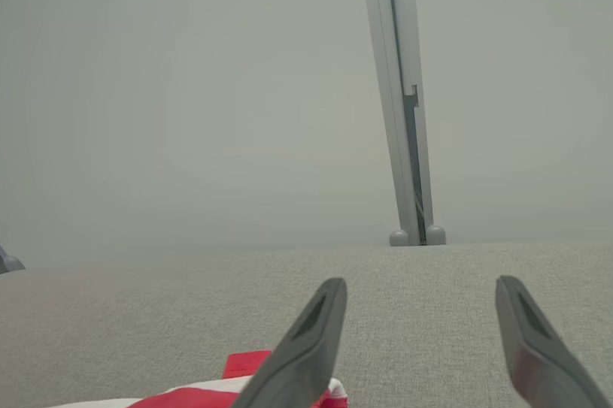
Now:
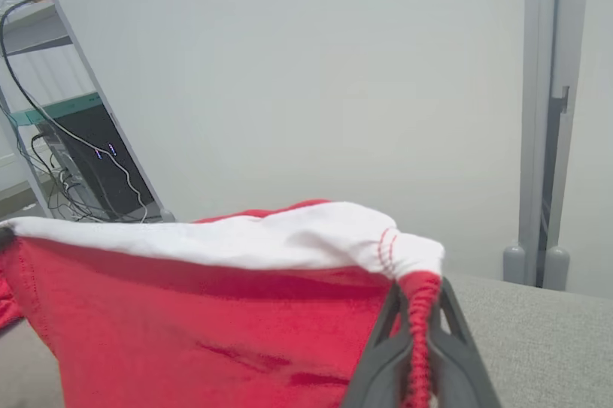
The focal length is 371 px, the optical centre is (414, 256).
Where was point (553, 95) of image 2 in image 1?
[405, 93]
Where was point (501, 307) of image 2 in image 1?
[387, 259]
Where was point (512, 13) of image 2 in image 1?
[360, 25]
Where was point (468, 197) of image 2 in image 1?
[350, 192]
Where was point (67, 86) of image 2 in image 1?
out of view
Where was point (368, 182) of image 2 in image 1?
[250, 190]
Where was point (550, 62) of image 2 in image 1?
[398, 66]
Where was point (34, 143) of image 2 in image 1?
out of view
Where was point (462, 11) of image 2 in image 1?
[317, 25]
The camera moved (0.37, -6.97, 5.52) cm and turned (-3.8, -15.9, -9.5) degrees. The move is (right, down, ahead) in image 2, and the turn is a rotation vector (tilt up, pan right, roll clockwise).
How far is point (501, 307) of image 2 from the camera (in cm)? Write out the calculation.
Match in image 1: (387, 259)
Lens distortion: small
Corrected for the turn = (387, 259) rotated by (3.8, 15.9, 9.5) degrees = (493, 238)
Parallax in y = 238 - 307 = -69 px
Pixels from centre = 238 - 256 = -18 px
Depth = (focal length · move down - pixels from centre · move ahead) / parallax = (371 · (-6.97) - (-18) · 5.52) / (-69) = (-2585.87 - (-99.36)) / (-69) = -2486.51 / (-69) = 36.0 cm
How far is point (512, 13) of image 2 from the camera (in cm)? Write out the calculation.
Match in image 1: (360, 25)
Lens distortion: small
Corrected for the turn = (360, 25) rotated by (3.8, 15.9, 9.5) degrees = (507, -11)
Parallax in y = -11 - 13 = -24 px
Pixels from centre = -11 - 256 = -267 px
Depth = (focal length · move down - pixels from centre · move ahead) / parallax = (371 · (-6.97) - (-267) · 5.52) / (-24) = (-2585.87 - (-1473.84)) / (-24) = -1112.03 / (-24) = 46.3 cm
